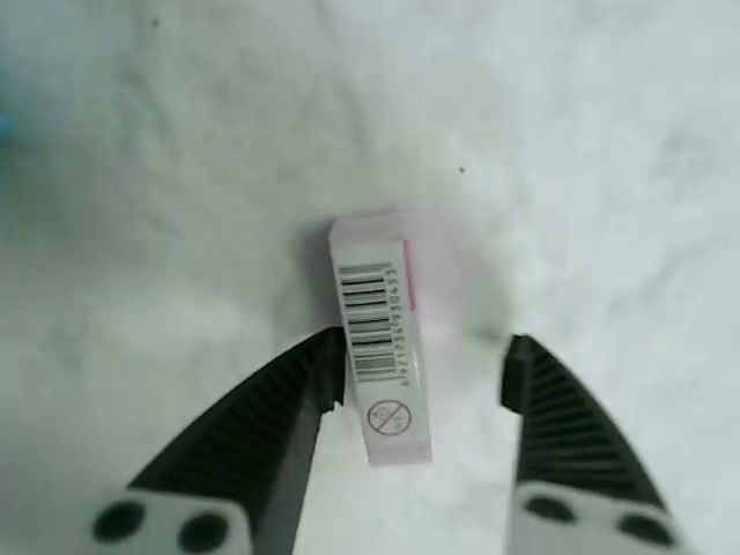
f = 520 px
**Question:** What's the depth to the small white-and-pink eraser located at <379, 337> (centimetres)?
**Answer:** 12.4 centimetres

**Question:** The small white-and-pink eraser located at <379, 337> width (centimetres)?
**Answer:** 1.7 centimetres

